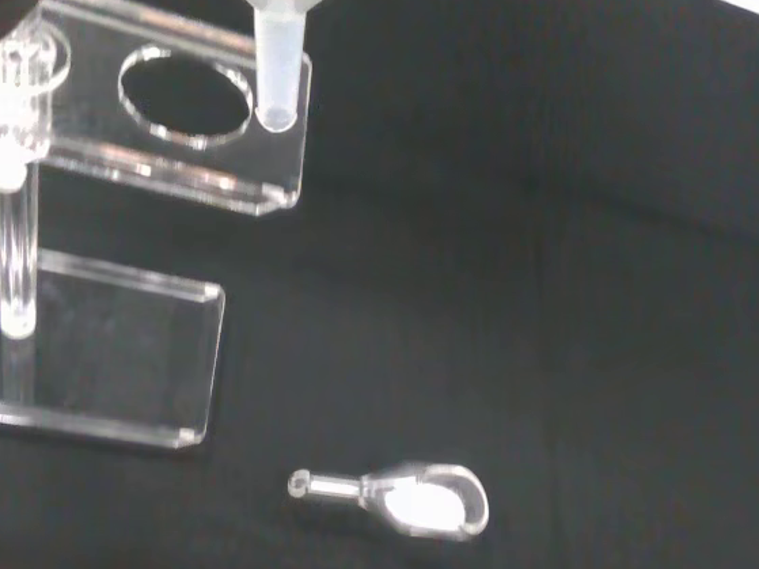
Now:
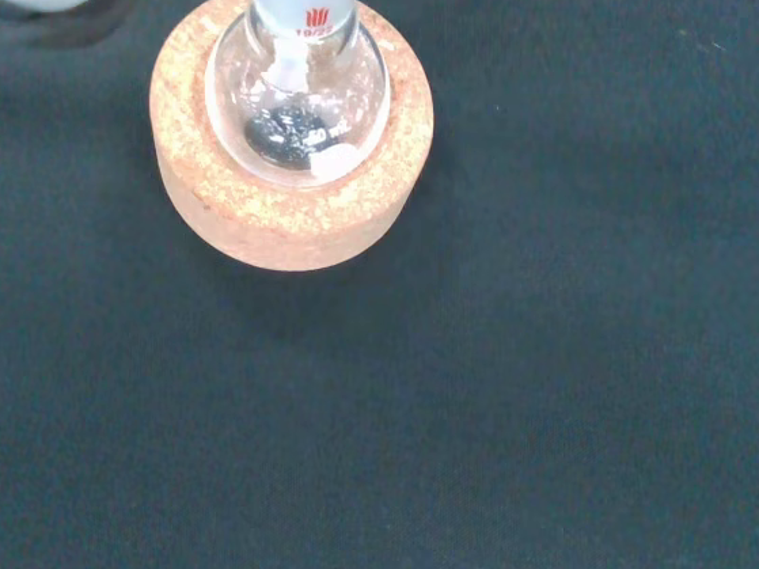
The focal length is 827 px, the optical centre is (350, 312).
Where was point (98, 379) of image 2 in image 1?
out of view
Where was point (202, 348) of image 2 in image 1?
out of view
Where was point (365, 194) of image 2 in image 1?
out of view
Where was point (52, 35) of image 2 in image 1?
out of view
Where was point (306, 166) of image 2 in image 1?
out of view
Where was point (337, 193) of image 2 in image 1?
out of view
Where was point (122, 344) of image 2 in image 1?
out of view
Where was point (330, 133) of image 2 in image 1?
out of view
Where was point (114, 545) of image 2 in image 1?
out of view
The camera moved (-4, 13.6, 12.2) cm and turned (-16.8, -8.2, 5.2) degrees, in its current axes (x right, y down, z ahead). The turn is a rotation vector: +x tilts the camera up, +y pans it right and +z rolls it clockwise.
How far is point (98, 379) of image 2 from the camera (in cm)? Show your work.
Same point in image 1: out of view, so can't triangulate
Estimated depth: about 22.6 cm
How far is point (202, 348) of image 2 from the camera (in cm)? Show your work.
Same point in image 1: out of view, so can't triangulate
Estimated depth: about 23.3 cm
